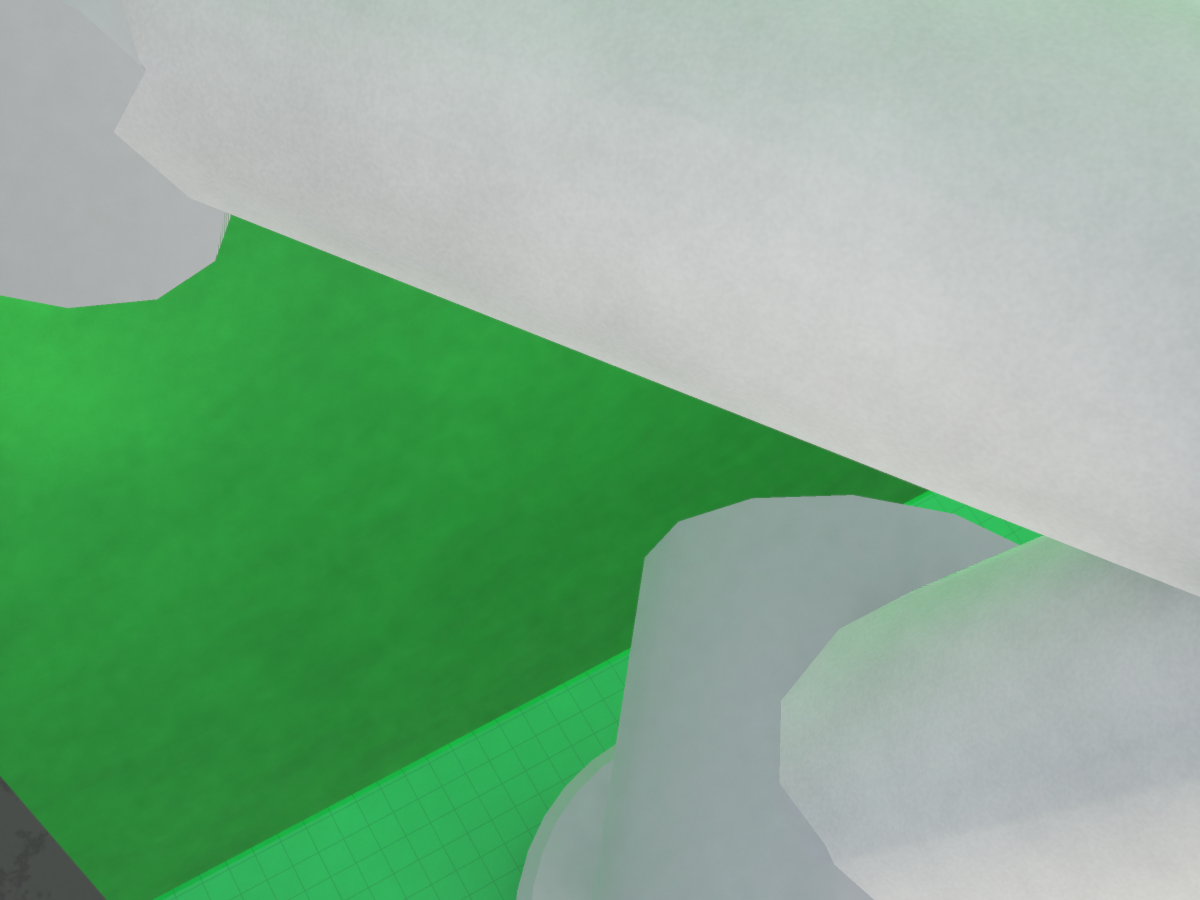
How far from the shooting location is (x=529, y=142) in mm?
195

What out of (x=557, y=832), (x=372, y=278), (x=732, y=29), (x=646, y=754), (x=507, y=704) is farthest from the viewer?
(x=507, y=704)

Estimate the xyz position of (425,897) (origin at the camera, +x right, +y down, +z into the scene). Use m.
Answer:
(-0.051, 0.131, 0.439)

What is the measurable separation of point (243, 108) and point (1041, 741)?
0.15 metres

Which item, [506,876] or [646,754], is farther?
[506,876]

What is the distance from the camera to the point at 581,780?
0.43 metres

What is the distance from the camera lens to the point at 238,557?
0.73m

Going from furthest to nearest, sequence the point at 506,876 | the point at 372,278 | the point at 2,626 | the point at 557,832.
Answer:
the point at 2,626
the point at 372,278
the point at 506,876
the point at 557,832

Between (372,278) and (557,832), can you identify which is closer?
(557,832)

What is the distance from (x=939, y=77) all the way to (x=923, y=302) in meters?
0.03

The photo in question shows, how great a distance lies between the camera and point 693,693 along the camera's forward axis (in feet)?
0.95

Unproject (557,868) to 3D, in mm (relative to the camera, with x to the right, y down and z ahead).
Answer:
(-12, 115, 411)

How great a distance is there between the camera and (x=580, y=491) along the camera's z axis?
0.89 m

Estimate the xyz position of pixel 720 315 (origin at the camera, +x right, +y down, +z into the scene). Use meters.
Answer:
(0.015, -0.017, 0.192)

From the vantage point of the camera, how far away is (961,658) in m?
0.24

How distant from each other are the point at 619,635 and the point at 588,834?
76.3 centimetres

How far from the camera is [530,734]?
46.5 centimetres

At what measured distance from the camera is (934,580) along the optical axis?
0.952 feet

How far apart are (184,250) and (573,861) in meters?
0.22

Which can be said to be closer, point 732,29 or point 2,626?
point 732,29

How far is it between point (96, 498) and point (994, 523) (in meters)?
0.36

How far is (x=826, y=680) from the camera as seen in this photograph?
0.887 ft
